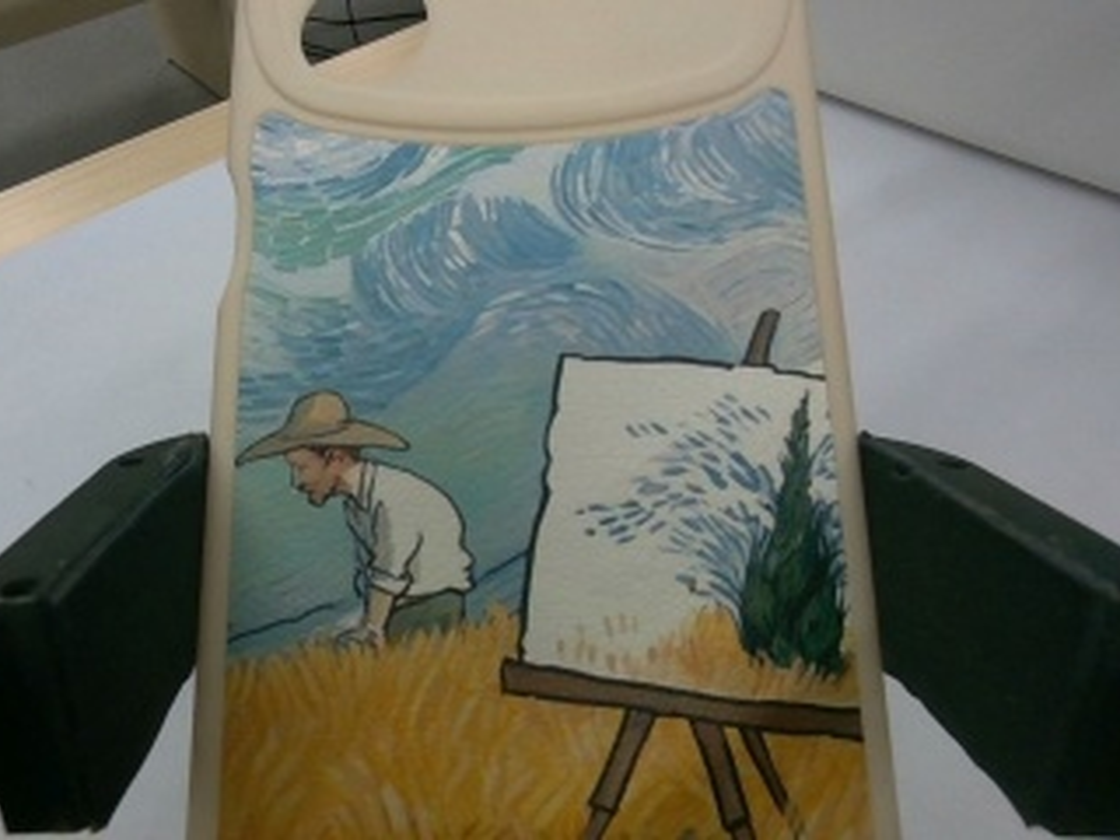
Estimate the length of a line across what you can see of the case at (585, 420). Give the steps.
True size ~ 7.2 cm
Edges: (215, 420), (852, 420)
Apparent size = 852 - 215 = 637 px
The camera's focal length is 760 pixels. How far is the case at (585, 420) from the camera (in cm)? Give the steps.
Distance from the camera = focal length * true size / apparent size = 760 * 7.2 / 637 = 8.6 cm
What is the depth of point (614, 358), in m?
0.09
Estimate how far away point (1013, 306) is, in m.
0.27
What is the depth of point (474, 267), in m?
0.09
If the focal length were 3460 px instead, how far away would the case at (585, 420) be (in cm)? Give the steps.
Distance from the camera = focal length * true size / apparent size = 3460 * 7.2 / 637 = 39.1 cm
